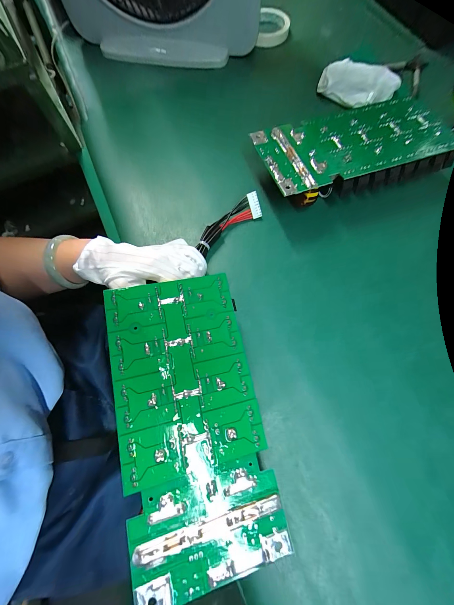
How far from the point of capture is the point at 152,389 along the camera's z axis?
22.6 centimetres

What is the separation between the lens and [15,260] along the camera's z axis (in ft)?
0.988

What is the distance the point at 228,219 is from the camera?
13.94 inches

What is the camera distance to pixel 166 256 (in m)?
0.288

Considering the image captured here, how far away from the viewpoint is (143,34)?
440 mm

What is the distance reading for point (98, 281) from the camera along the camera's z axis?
0.951 feet

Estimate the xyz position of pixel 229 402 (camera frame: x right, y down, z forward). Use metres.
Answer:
(0.003, 0.098, 0.235)

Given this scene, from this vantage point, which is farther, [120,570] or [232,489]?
[120,570]

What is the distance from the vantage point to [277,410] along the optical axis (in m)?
0.282

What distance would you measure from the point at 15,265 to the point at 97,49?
1.554ft

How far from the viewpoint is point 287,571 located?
0.775ft

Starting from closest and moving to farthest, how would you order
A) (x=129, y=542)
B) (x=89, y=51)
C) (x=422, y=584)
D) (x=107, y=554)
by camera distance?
(x=129, y=542)
(x=422, y=584)
(x=107, y=554)
(x=89, y=51)

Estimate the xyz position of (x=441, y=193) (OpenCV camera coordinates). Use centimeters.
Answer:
(31.1, -15.8, 34.7)

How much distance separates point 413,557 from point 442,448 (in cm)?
10.8

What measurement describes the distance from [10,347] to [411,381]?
0.434 metres

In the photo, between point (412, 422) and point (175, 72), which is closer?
point (412, 422)

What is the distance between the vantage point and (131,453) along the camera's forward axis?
0.683 ft

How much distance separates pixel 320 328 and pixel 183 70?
1.793 ft

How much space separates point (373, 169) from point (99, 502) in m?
0.564

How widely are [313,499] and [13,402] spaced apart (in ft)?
1.037

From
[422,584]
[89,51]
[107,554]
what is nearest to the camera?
[422,584]

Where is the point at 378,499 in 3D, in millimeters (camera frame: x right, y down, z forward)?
(159, 207, 252)

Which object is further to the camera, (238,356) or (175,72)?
(175,72)
